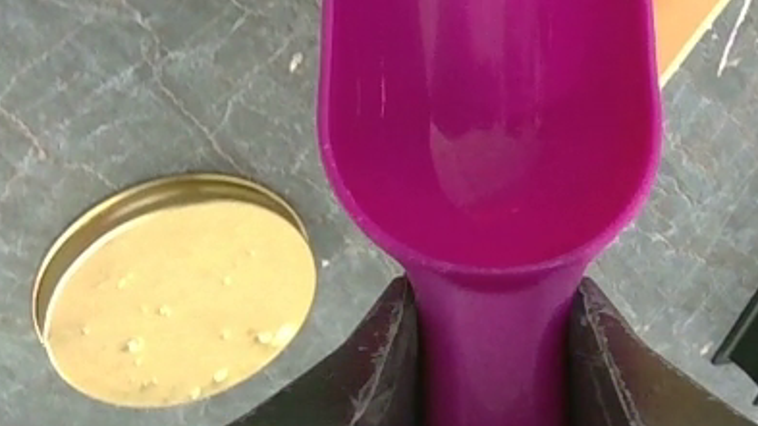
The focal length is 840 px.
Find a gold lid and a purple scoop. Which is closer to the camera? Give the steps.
Gold lid: pixel (178, 272), depth ≈ 24.9 cm
Purple scoop: pixel (490, 76), depth ≈ 15.5 cm
Depths: 15.5 < 24.9
Closer: purple scoop
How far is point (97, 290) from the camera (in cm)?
23.7
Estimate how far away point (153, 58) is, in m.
0.22
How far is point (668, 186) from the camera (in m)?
0.38
